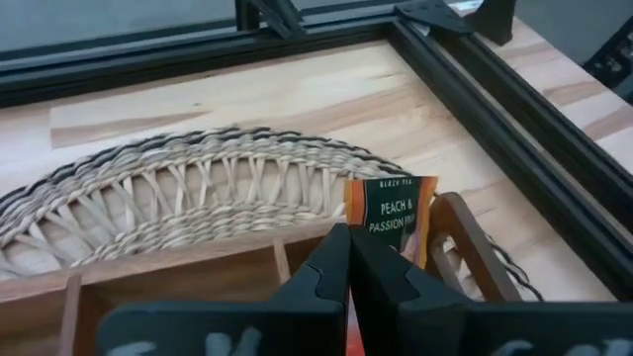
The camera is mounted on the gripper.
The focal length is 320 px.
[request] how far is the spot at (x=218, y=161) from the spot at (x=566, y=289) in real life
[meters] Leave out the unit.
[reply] 0.237
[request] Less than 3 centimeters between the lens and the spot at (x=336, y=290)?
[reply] no
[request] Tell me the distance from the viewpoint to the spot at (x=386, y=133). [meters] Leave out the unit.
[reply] 0.255
